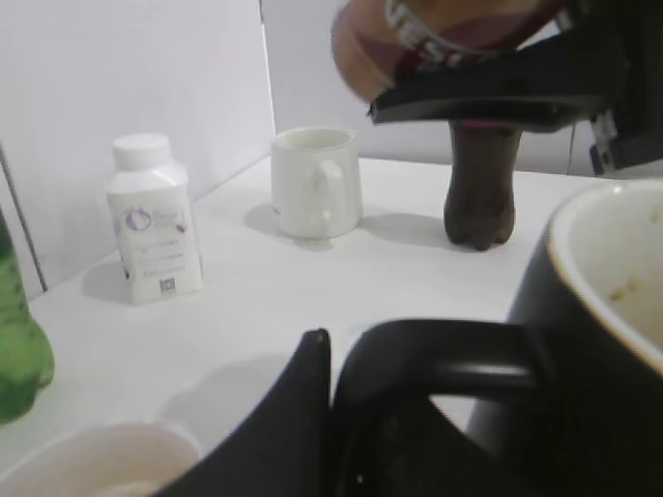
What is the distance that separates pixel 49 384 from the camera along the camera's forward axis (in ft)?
1.058

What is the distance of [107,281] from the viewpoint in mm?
435

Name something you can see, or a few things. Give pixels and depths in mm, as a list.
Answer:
- white bottle (153, 217): 376 mm

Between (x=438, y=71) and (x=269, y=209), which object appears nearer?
(x=438, y=71)

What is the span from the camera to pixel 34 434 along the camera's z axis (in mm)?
286

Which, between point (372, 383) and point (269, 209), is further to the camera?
point (269, 209)

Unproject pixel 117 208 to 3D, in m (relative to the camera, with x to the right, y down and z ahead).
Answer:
(-0.154, -0.016, 0.368)

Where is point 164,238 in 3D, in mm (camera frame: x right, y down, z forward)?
(-126, 6, 384)

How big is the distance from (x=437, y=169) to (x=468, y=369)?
0.608 metres

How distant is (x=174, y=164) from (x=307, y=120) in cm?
38.5

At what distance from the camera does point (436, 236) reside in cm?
48.8

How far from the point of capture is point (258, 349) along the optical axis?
34.6cm

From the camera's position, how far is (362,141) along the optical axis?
732mm

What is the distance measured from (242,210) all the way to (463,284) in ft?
0.865

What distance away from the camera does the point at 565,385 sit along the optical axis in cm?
7.1

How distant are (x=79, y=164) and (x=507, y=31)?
0.394m

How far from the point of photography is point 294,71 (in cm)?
72.7

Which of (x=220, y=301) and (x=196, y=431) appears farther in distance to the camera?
(x=220, y=301)
